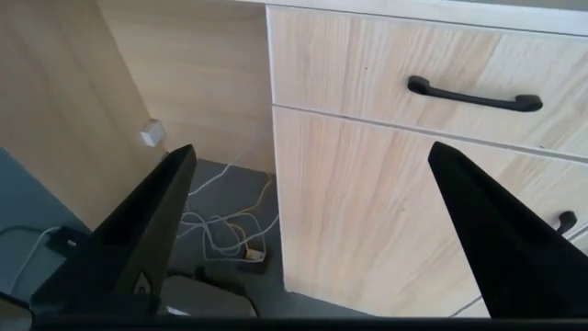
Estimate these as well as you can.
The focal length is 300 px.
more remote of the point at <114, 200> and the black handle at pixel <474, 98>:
The point at <114, 200>.
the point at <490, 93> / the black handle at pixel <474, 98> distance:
2.0 cm.
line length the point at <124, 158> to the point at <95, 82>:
32.5 cm.
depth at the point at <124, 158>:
120.9 cm.
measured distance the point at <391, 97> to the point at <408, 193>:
16.2 cm.
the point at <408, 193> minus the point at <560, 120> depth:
13.8 cm.
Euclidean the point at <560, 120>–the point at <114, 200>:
135.8 cm.
